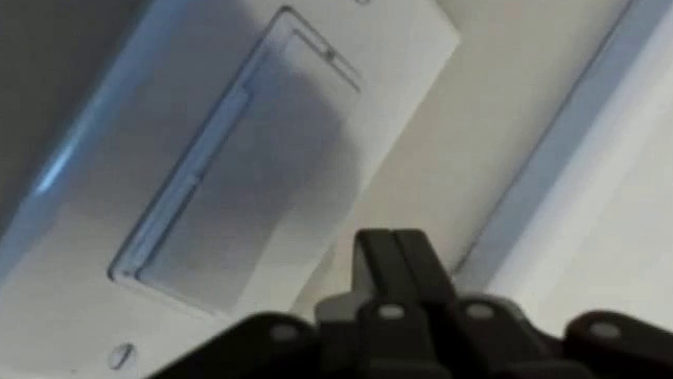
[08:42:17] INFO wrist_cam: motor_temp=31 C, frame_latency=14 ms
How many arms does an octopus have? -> An octopus has eight arms.
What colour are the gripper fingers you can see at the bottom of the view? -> Black
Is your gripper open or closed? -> It looks closed
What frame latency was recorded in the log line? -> 14 ms
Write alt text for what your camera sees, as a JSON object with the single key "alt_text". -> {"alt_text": "A robot gripper in front of a pale wall plate with a wide rocker switch, seen at a tilt."}
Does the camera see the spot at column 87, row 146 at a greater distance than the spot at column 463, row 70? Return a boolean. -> false
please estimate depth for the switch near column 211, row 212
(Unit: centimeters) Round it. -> 16 centimetres
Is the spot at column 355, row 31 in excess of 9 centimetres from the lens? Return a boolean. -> true
